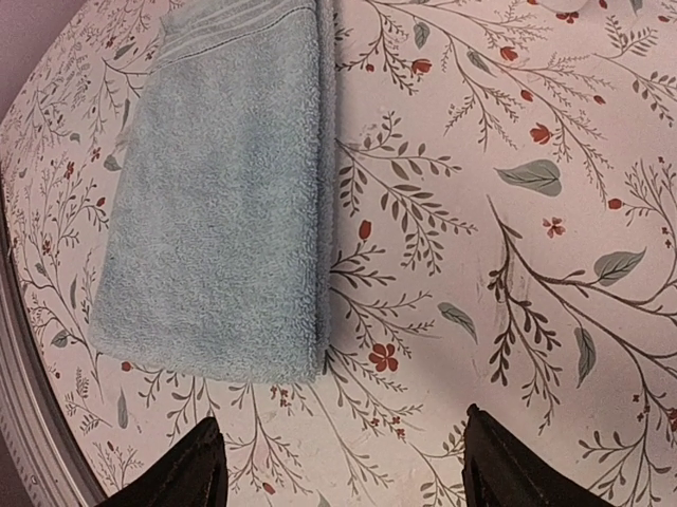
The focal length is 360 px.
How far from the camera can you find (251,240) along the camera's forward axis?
176 mm

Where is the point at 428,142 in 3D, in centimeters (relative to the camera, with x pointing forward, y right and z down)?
(17.6, 4.6, -5.6)

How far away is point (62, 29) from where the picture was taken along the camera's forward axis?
38.8 cm

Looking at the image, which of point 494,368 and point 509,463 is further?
point 494,368

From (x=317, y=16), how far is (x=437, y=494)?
28.2cm

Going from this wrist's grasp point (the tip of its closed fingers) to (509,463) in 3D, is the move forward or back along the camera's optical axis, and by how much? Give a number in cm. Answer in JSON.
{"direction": "back", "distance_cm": 2.8}

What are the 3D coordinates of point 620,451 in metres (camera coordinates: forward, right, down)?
(0.118, 0.135, 0.097)

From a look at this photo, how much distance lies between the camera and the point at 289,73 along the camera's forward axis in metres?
0.190

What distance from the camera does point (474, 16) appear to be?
182 mm

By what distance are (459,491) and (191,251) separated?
7.32 inches

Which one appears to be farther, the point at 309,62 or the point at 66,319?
the point at 66,319

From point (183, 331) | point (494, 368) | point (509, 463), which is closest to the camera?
point (509, 463)

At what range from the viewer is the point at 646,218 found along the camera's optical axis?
0.135 metres

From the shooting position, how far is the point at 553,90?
160 mm

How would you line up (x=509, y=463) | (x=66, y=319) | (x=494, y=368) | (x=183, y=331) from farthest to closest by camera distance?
(x=66, y=319) > (x=183, y=331) > (x=494, y=368) > (x=509, y=463)

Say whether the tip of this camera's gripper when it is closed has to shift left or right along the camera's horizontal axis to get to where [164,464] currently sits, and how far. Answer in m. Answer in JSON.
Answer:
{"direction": "left", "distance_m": 0.041}

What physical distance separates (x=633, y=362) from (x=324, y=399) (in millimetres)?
153

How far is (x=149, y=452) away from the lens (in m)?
0.191

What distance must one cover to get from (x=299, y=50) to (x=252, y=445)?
226 mm

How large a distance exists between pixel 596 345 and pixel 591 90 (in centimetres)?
13.7

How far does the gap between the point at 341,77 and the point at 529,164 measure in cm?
11.8

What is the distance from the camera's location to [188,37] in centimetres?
23.8

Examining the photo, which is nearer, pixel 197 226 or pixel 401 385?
pixel 401 385

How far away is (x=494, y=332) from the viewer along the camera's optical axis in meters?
0.150

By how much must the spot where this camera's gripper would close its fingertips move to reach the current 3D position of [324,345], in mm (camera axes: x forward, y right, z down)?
(66, -9, -9)

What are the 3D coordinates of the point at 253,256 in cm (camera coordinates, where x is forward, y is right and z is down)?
(17.4, -4.3, 0.3)

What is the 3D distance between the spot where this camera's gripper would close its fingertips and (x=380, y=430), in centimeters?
7.3
